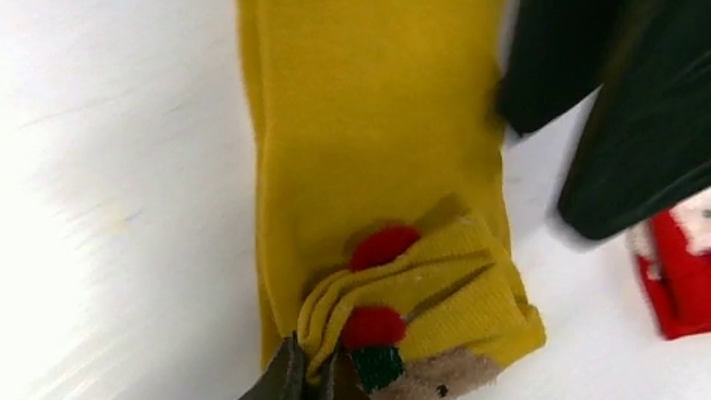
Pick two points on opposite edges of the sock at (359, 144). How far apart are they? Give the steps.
True size: about 7.6 cm
Edge pixels: (255, 152), (503, 134)
Size in pixels = sqrt((503 - 255)^2 + (152 - 134)^2) = 249 px
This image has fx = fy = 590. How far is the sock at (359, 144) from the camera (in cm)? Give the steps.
Depth = focal length * true size / size in pixels = 590 * 7.6 / 249 = 18.0 cm
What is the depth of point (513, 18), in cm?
14.2
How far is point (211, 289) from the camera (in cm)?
16.3
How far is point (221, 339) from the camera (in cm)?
16.4
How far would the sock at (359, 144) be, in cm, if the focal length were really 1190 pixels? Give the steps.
Depth = focal length * true size / size in pixels = 1190 * 7.6 / 249 = 36.3 cm
